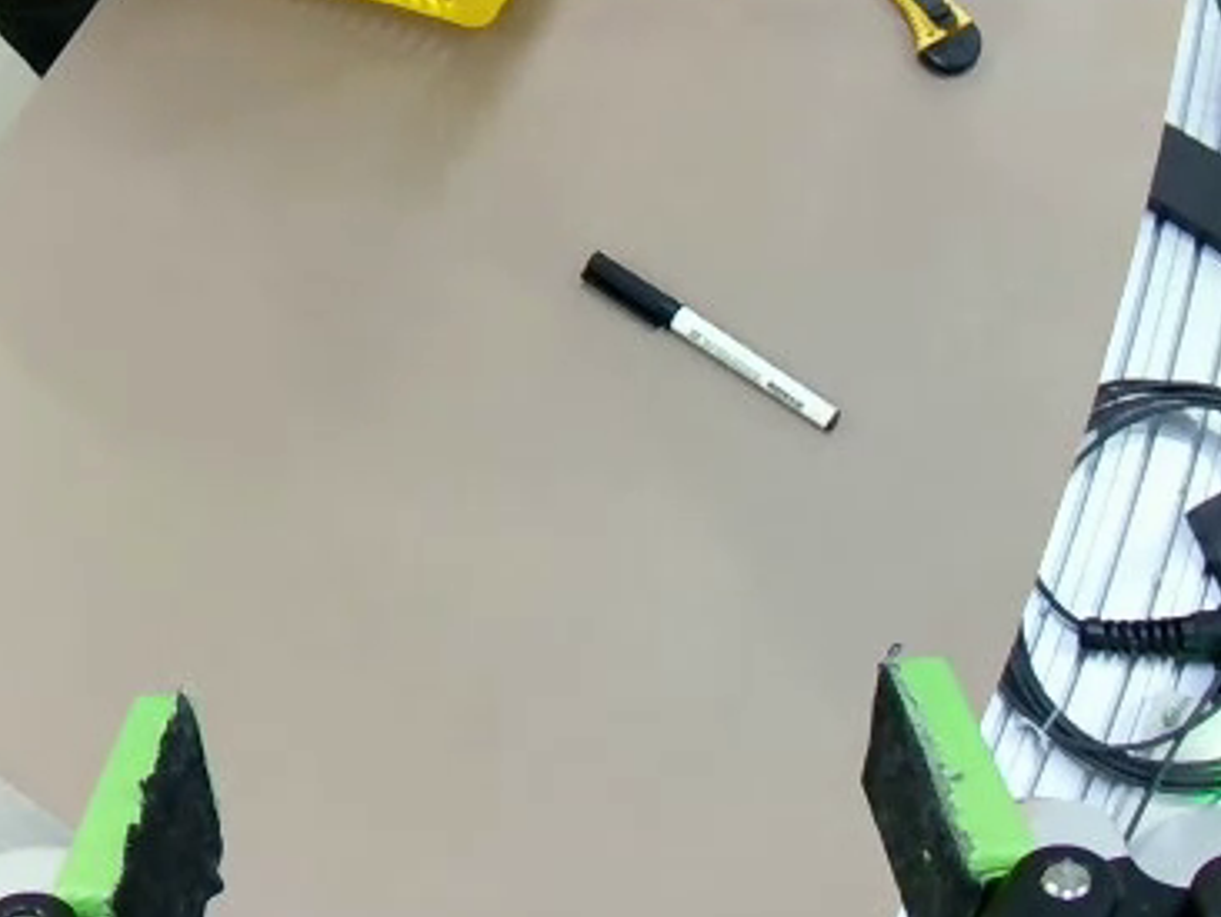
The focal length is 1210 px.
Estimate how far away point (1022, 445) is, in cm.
50.5
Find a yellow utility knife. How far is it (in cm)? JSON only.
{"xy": [949, 41], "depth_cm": 57.9}
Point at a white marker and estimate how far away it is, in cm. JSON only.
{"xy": [608, 275], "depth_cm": 55.8}
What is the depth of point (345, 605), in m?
0.527
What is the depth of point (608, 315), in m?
0.561
